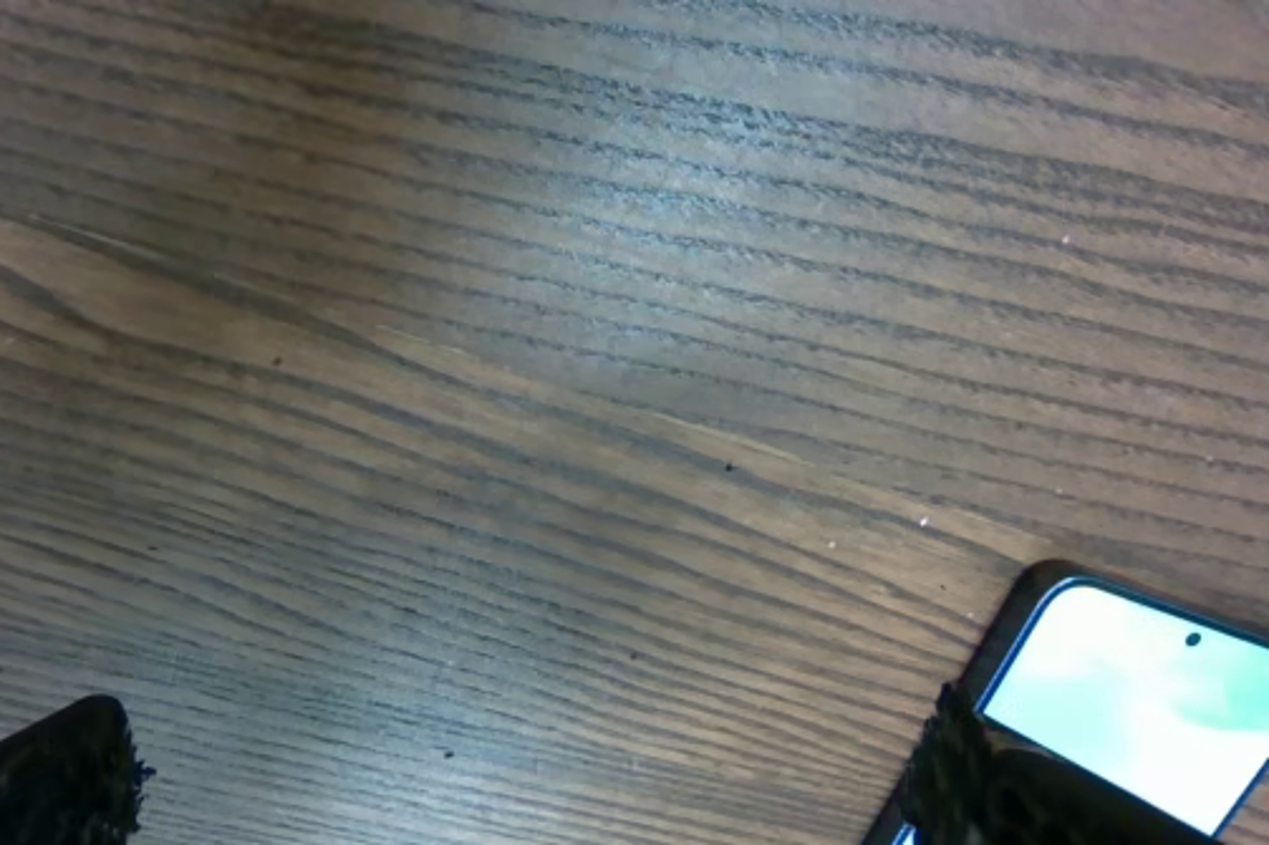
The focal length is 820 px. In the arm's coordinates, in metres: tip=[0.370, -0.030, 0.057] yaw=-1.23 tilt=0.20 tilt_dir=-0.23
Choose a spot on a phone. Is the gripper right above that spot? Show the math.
Phone: at (1151, 692)
Where the gripper would land: (496, 535)
Error right in the image: about 0.140 m
Error up in the image: about -0.038 m
Image right, in the arm's axes = (cos(yaw), sin(yaw)) = (cos(-1.23), sin(-1.23)) = (0.334, -0.942)
Image up, in the arm's axes = (-sin(yaw), cos(yaw)) = (0.942, 0.334)
Move = error right * image right + error up * image up = 0.140 * (0.334, -0.942) + (-0.038) * (0.942, 0.334) = (0.011, -0.145) m
New position = tip + move = (0.370, -0.030) + (0.011, -0.145) = (0.381, -0.175) m
Length of the move = sqrt(0.011^2 + (-0.145)^2) = 0.145 m
Lined up (within 0.02 m)? 0.145 >= 0.02, so no
